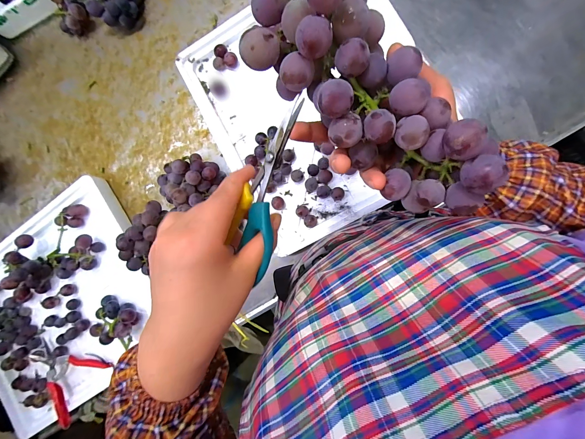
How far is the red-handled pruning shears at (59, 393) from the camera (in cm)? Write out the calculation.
Opposite edges: (109, 362), (60, 428)
Real size across the view: about 17.5 cm
Apparent size = sqrt((109 - 60)^2 + (428 - 362)^2) = 82 px
Focal length: about 260 px
Depth = focal length * real size / apparent size = 260 * 17.5 / 82 = 55.5 cm
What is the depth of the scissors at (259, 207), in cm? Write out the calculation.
Opposite edges: (304, 98), (253, 285)
Real size across the view: about 14.5 cm
Apparent size = sqrt((304 - 253)^2 + (285 - 98)^2) = 194 px
Depth = focal length * real size / apparent size = 260 * 14.5 / 194 = 19.4 cm
